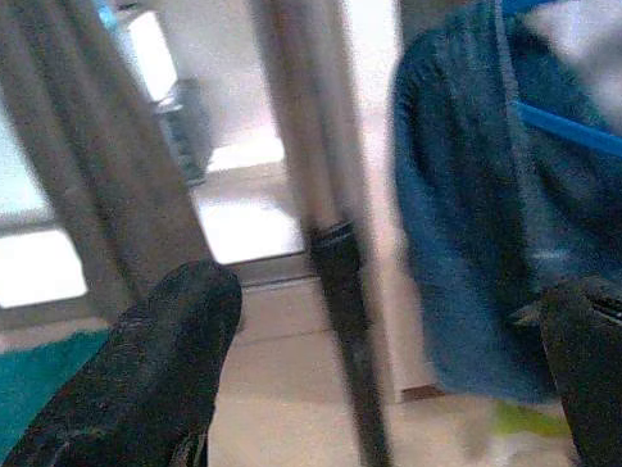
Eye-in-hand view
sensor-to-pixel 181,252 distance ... 1.051 meters
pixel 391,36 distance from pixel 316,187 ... 0.465 meters
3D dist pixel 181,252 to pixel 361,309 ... 0.812 meters
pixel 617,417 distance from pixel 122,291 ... 1.144 meters
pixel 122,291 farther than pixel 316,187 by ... 0.875 meters
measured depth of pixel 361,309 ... 0.290 meters
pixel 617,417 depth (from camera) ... 0.073 meters
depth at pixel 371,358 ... 0.321 meters
